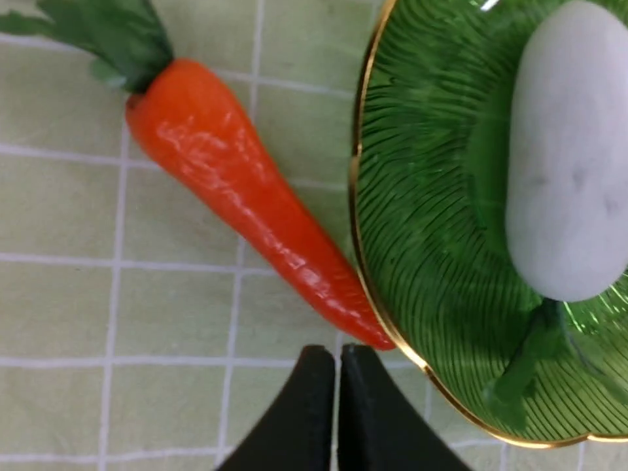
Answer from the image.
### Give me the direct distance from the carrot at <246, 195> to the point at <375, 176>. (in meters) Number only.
0.058

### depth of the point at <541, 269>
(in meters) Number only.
0.254

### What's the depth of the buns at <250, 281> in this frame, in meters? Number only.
Not in the image.

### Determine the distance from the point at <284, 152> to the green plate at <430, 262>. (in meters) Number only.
0.082

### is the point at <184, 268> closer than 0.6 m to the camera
Yes.

